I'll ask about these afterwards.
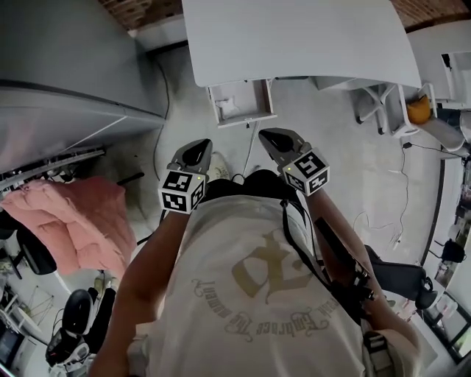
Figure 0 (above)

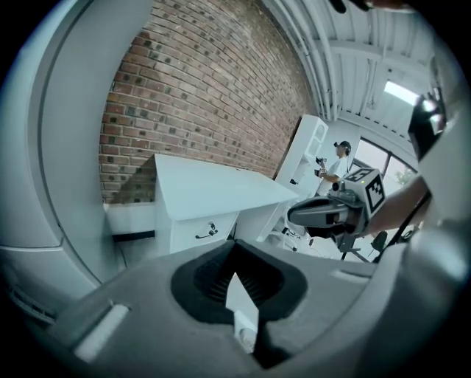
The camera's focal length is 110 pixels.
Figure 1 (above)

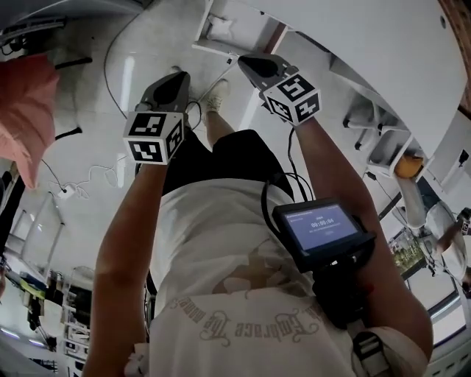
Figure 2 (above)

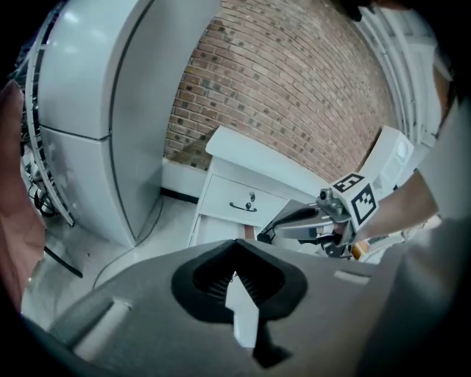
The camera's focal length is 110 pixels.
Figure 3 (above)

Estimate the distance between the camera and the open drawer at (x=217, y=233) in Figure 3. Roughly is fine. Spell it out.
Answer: Fifty-seven centimetres.
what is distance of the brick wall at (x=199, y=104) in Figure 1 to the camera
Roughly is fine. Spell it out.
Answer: Sixty-five centimetres.
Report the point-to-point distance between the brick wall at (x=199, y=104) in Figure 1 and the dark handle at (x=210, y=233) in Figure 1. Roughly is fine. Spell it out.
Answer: Eighty-one centimetres.
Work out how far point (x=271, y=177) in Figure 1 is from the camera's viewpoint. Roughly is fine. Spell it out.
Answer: One hundred ninety-five centimetres.
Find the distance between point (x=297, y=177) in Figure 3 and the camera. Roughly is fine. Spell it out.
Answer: Forty-three centimetres.
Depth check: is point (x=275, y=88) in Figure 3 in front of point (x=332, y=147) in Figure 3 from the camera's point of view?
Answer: Yes.
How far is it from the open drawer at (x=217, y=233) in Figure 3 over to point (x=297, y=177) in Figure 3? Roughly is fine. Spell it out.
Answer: Forty-eight centimetres.
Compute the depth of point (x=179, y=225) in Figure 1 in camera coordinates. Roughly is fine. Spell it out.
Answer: Thirty-five centimetres.
